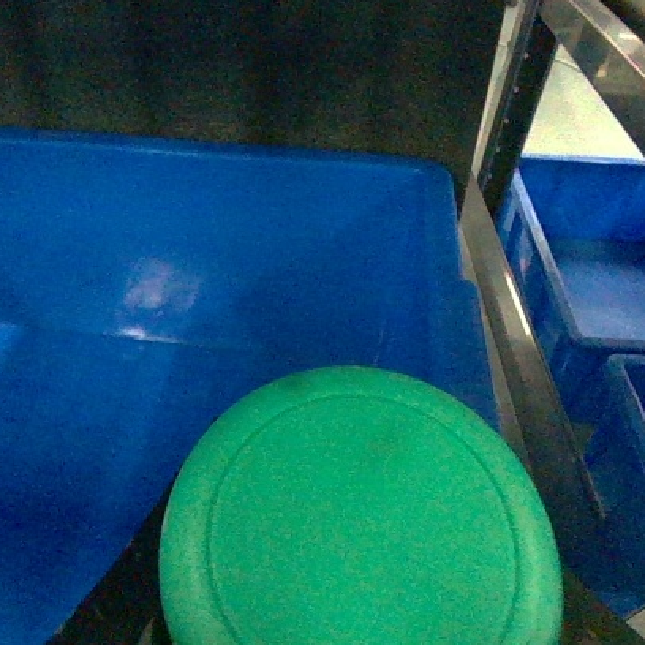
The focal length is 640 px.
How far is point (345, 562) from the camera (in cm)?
6.4
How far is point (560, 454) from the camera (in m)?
0.417
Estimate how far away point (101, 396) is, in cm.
45.2
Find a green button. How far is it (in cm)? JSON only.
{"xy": [358, 520], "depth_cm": 6.6}
